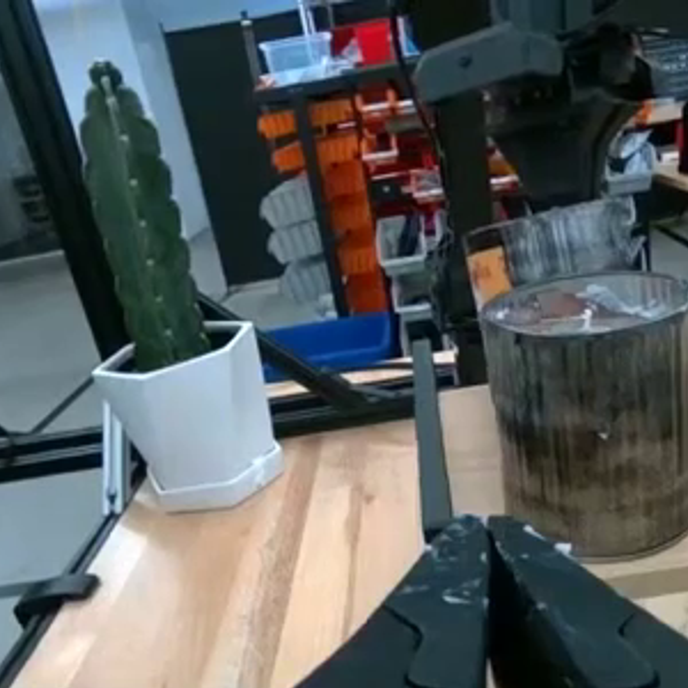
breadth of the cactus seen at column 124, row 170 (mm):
61
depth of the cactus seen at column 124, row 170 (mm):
588
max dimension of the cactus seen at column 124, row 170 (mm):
242
